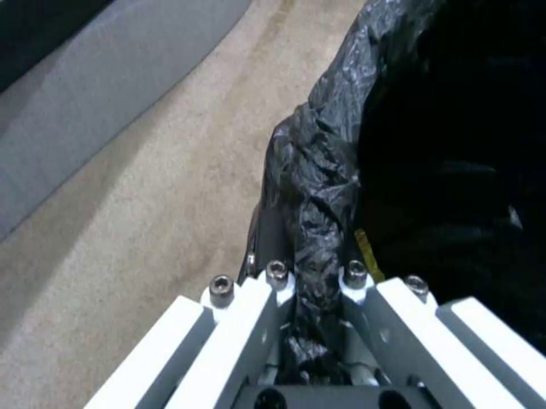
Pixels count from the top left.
Q1. What distance is the point at x=12, y=199 from the camera at?
A1. roughly 453 millimeters

Q2. What distance is the point at x=129, y=50 from the camera at?
A2. roughly 539 millimeters

Q3. What distance is the point at x=153, y=16 from the camera at?
A3. roughly 561 millimeters

Q4. What distance is the point at x=189, y=205 from the camera at?
A4. roughly 533 millimeters

Q5. What distance is the point at x=214, y=65 from the camera at?
A5. roughly 737 millimeters

Q6. What distance is the point at x=41, y=385 from the camera at?
A6. roughly 380 millimeters

Q7. what is distance of the point at x=45, y=382 to the camera
A7. roughly 382 millimeters

